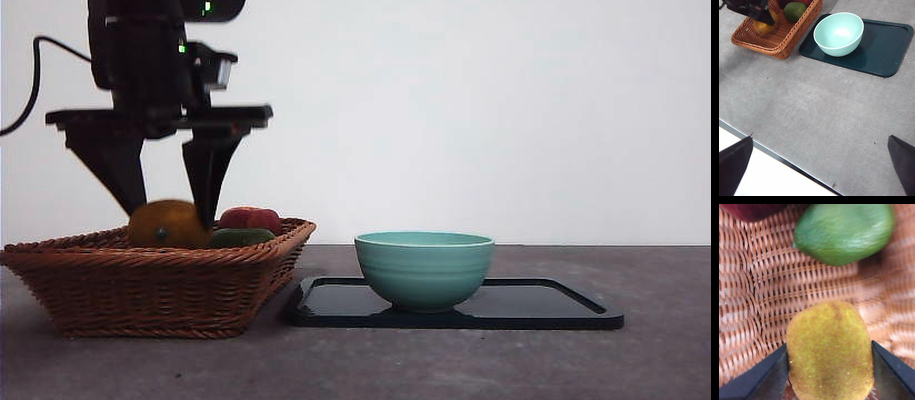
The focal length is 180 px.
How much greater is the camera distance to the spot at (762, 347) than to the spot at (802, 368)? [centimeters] 9.3
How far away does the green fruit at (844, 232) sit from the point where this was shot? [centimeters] 13.5
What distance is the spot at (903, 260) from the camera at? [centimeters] 14.7
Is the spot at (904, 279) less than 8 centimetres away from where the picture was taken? No
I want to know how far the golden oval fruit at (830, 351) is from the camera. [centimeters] 9.8
